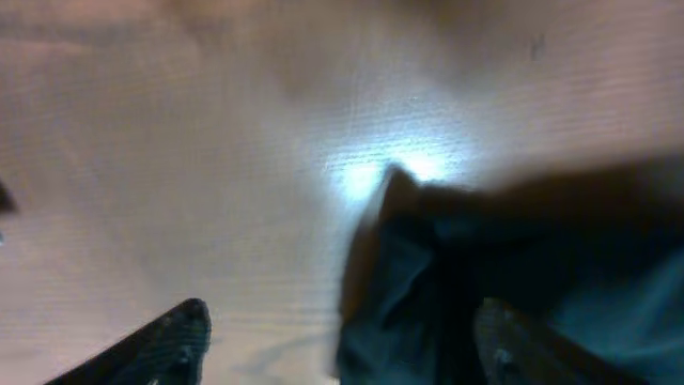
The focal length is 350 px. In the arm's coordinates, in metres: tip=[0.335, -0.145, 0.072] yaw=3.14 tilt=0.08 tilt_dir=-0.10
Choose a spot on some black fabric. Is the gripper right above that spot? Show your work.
Black fabric: pixel (592, 279)
Where the gripper would land: (356, 190)
Error right in the image ≈ 0.116 m
Error up in the image ≈ -0.037 m
Image right, in the arm's axes = (cos(yaw), sin(yaw)) = (cos(3.14), sin(3.14)) = (-1.000, 0.002)
Image up, in the arm's axes = (-sin(yaw), cos(yaw)) = (-0.002, -1.000)
Move = error right × image right + error up × image up = 0.116 × (-1.000, 0.002) + (-0.037) × (-0.002, -1.000) = (-0.116, 0.037) m
New position = tip + move = (0.335, -0.145) + (-0.116, 0.037) = (0.219, -0.108) m
Distance to move = √((-0.116)² + 0.037²) = 0.122 m
Lined up (within 0.02 m)? 0.122 ≥ 0.02, so no
